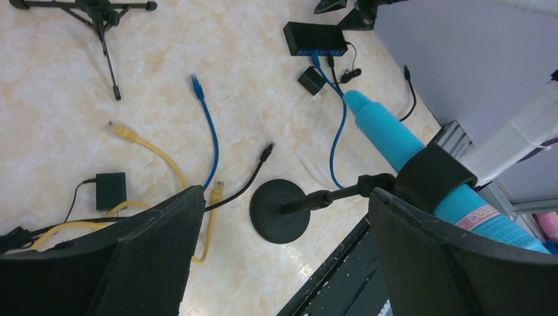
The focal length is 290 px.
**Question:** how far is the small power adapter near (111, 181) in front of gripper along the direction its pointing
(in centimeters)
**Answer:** 13.8 cm

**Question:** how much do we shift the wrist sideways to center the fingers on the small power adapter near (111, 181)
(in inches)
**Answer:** 9.1 in to the left

